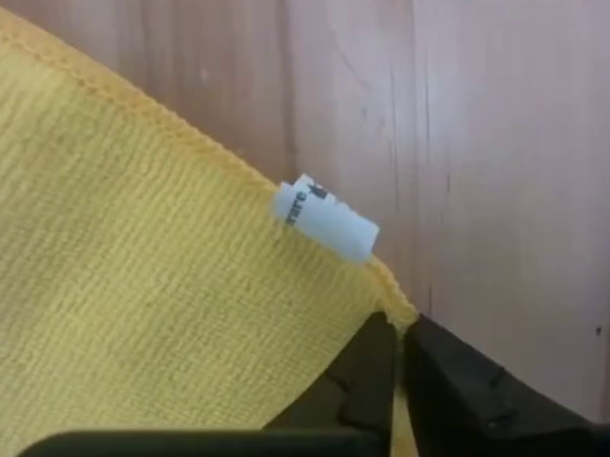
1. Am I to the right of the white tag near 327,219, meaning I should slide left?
Yes
